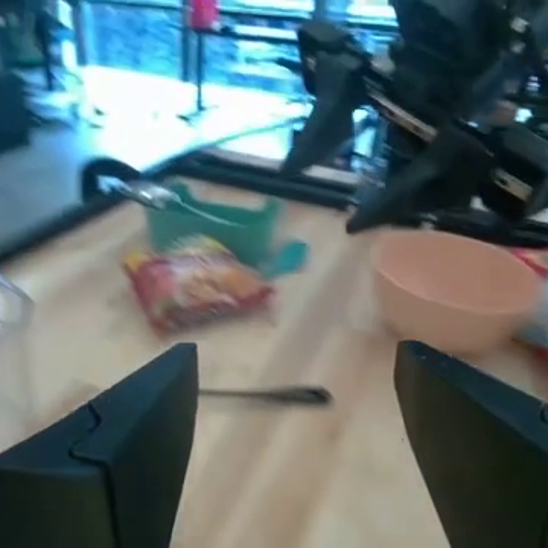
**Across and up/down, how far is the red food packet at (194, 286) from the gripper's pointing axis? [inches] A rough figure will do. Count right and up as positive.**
[-3, -4]

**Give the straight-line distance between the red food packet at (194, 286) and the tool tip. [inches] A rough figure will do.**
14

